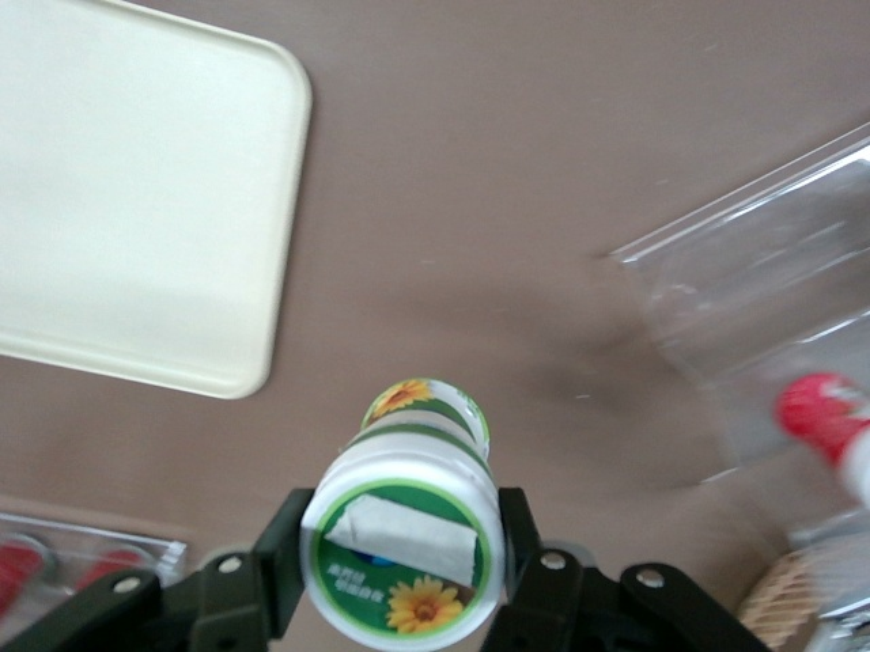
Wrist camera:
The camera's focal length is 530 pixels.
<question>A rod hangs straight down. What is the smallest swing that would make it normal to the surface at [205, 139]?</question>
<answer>0 deg</answer>
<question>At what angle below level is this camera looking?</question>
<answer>73 deg</answer>
